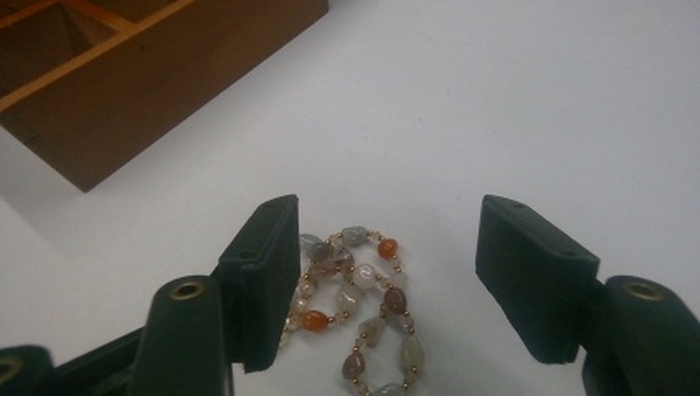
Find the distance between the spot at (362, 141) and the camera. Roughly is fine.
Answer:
about 18 centimeters
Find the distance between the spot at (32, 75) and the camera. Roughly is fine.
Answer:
about 18 centimeters
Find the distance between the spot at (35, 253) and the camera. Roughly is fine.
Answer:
about 15 centimeters
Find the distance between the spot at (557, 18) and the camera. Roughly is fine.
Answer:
about 24 centimeters
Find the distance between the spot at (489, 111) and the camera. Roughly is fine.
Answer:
about 19 centimeters
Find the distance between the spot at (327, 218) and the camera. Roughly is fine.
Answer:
about 16 centimeters
